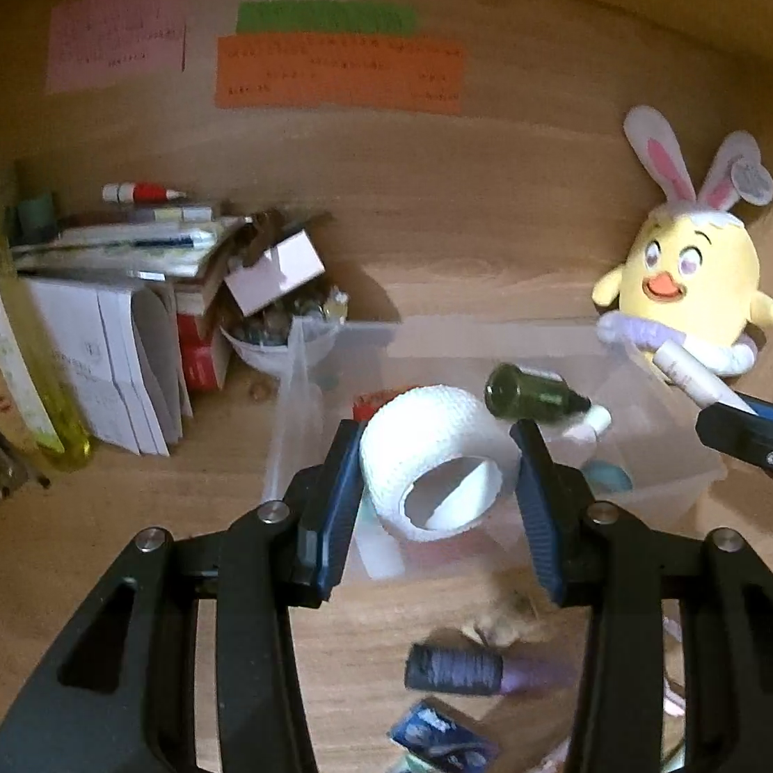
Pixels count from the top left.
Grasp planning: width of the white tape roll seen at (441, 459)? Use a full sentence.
To fit around the white tape roll seen at (441, 459), the fingers should spread 4 cm.

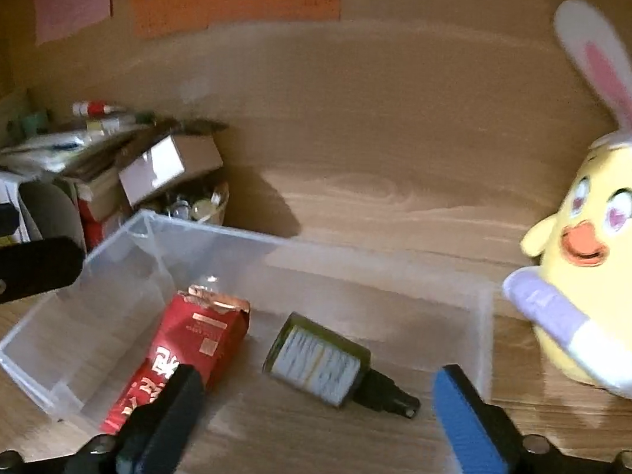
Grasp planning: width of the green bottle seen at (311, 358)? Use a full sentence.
To fit around the green bottle seen at (311, 358), the fingers should spread 4 cm.

